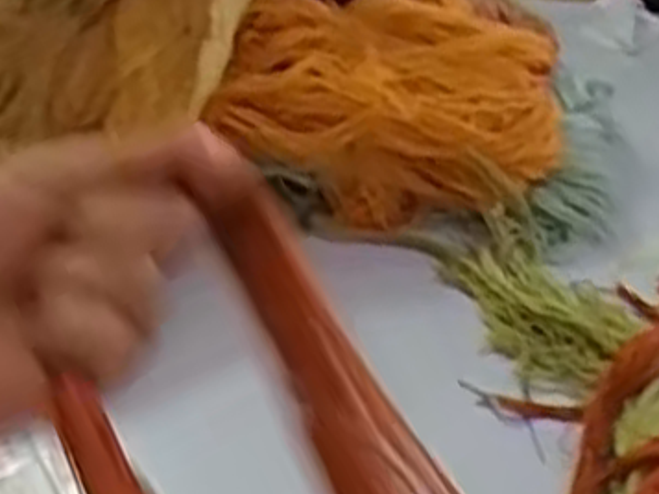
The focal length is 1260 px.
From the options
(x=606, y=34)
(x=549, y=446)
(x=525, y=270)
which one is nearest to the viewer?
(x=549, y=446)

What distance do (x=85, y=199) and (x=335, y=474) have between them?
0.112 metres

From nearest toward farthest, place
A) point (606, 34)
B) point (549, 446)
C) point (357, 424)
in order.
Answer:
point (357, 424) → point (549, 446) → point (606, 34)

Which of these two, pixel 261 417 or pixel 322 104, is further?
pixel 322 104

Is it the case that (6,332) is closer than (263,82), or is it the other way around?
(6,332)

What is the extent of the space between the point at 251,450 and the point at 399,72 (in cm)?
22.5

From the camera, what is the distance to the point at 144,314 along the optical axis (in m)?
0.411

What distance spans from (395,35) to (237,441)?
0.250m

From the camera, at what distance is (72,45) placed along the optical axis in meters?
0.672

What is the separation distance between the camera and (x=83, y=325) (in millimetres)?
388

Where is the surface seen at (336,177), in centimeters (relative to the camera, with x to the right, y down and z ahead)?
(0.4, -3.8, 70.0)

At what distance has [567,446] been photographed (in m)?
0.562

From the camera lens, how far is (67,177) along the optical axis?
0.394 m

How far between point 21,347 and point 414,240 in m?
0.344

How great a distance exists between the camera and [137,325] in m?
0.414

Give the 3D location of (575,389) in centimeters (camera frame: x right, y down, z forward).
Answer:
(11.8, 6.9, 59.7)

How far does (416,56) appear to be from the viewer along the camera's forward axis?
0.704 metres

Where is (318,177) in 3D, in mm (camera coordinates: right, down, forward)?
(-6, -39, 706)

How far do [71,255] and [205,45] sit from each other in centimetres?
32.0

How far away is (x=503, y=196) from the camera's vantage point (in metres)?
0.683

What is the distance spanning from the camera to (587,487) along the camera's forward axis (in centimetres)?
53.9

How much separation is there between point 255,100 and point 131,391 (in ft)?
0.594
